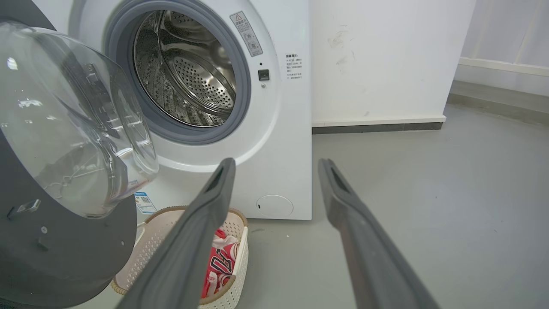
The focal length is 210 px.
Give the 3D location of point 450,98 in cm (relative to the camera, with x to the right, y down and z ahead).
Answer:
(107.9, -33.0, 125.4)

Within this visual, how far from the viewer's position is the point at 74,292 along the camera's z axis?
217 mm

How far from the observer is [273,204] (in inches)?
25.39

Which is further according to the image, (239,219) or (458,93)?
(458,93)

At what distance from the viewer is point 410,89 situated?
37.66 inches

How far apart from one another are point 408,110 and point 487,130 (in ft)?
1.308

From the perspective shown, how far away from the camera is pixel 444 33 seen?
81.8 cm

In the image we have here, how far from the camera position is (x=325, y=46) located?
2.968 feet

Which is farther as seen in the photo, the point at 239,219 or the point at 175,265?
the point at 239,219

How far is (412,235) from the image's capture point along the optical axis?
0.617 metres

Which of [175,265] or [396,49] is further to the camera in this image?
[396,49]

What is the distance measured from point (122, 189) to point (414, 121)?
3.902ft

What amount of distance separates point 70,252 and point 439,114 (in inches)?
51.91

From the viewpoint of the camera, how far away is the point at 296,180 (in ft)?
1.894

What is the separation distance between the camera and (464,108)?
3.864 ft

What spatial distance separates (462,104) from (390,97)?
0.611 m

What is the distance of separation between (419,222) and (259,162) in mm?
532

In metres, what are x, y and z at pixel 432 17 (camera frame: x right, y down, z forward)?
(0.621, -0.525, 0.793)

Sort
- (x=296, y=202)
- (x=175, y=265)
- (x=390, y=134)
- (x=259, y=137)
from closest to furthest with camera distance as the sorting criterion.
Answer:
(x=175, y=265) < (x=259, y=137) < (x=296, y=202) < (x=390, y=134)

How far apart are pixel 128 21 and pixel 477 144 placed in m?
1.321

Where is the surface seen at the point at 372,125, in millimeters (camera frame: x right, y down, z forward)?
(510, -138, 1078)

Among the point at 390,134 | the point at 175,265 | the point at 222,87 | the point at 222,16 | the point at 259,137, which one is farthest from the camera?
the point at 390,134

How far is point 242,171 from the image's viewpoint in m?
0.577
